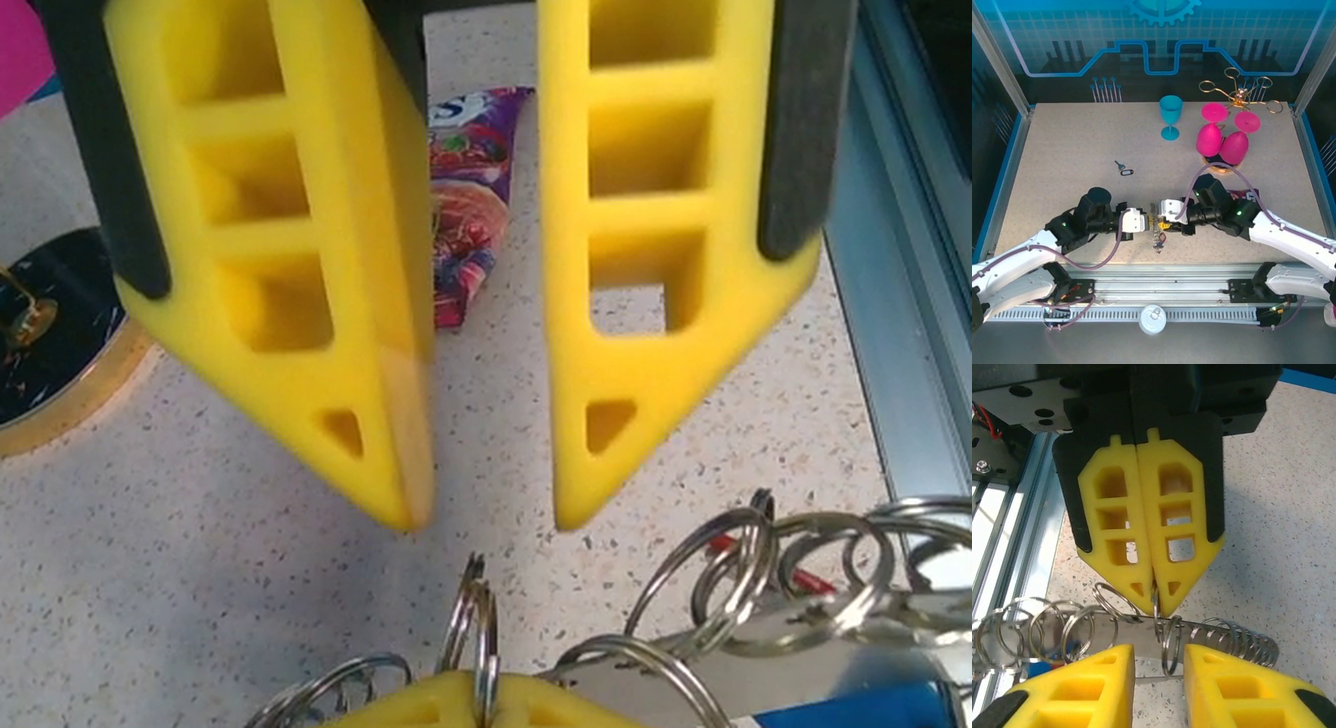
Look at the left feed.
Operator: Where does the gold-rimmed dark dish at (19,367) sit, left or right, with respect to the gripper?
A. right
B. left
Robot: B
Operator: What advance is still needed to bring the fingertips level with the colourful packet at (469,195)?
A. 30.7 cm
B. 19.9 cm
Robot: A
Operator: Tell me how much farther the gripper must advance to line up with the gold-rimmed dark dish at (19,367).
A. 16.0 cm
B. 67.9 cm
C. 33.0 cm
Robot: C
